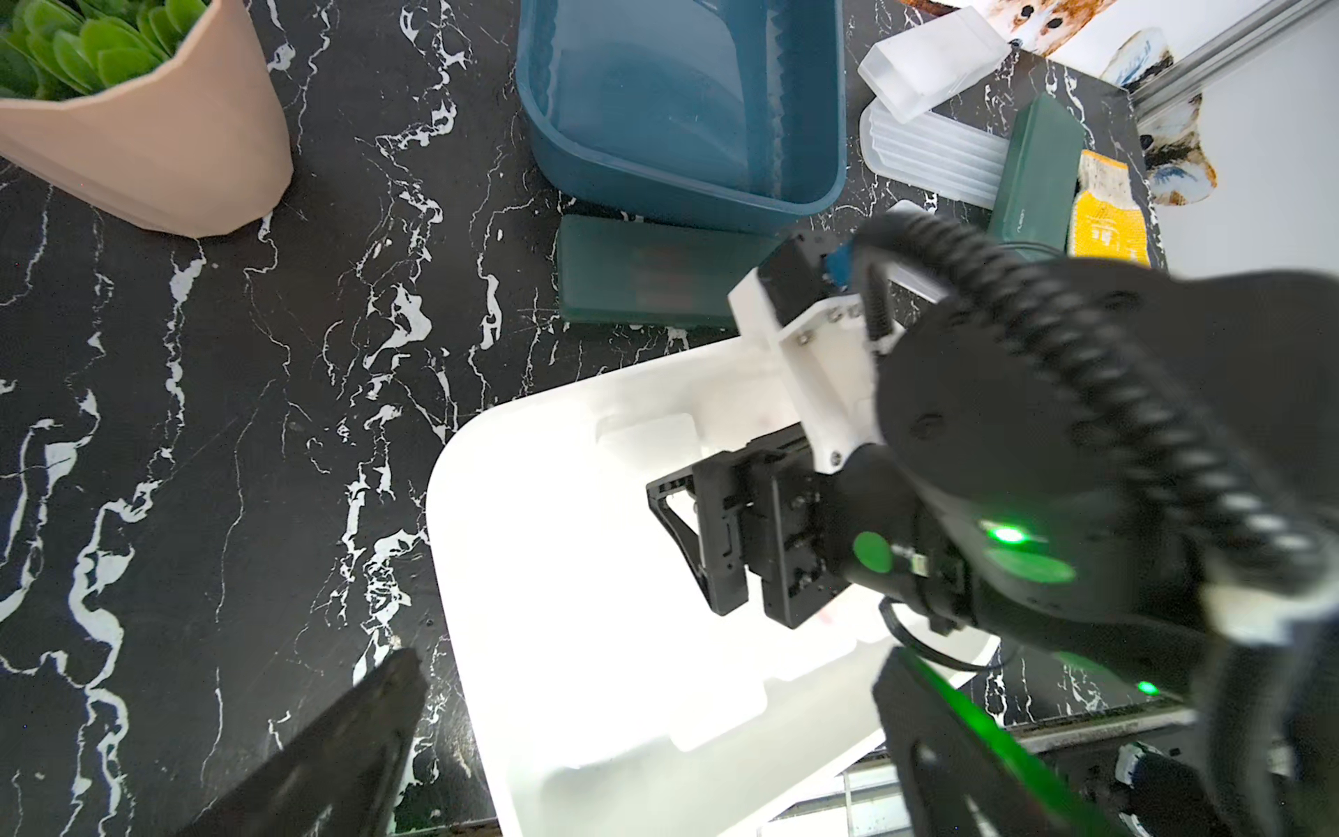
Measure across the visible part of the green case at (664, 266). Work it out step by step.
Real size ≈ 7.3 cm
Edges: (659, 324), (669, 226)
Size in pixels = √((669 - 659)² + (324 - 226)²) = 99 px
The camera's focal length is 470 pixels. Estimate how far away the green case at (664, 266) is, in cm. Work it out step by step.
Distance from the camera = focal length · real size / size in pixels = 470 · 7.3 / 99 = 34.7 cm
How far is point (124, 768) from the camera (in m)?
0.24
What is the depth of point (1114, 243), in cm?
55.4
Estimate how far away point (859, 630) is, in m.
0.35
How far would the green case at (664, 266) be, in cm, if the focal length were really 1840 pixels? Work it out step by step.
Distance from the camera = focal length · real size / size in pixels = 1840 · 7.3 / 99 = 135.7 cm
